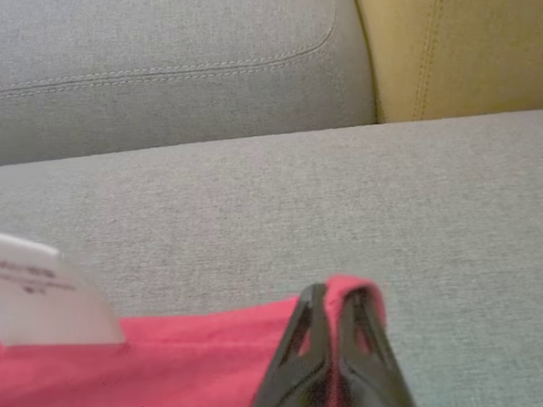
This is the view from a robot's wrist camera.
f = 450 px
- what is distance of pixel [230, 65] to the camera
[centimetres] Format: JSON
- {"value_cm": 40.7}
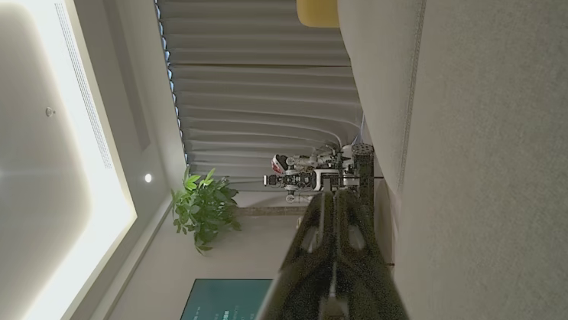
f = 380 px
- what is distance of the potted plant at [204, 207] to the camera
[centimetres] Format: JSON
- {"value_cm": 392.3}
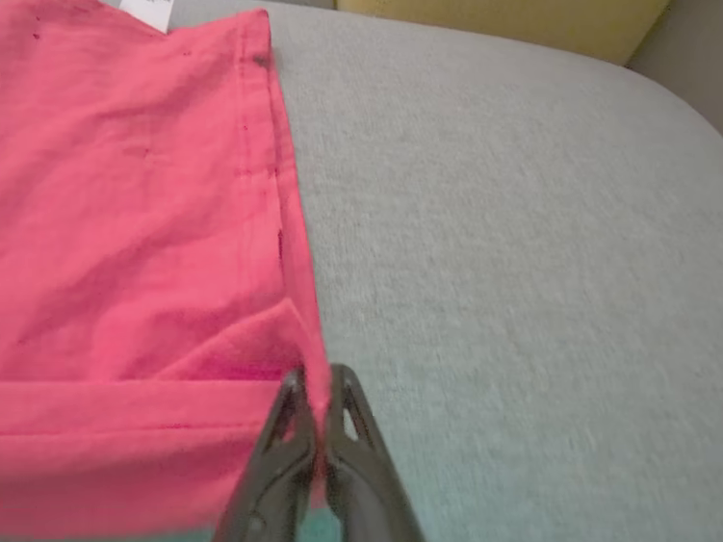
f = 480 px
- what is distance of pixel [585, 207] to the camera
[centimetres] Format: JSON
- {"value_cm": 26.5}
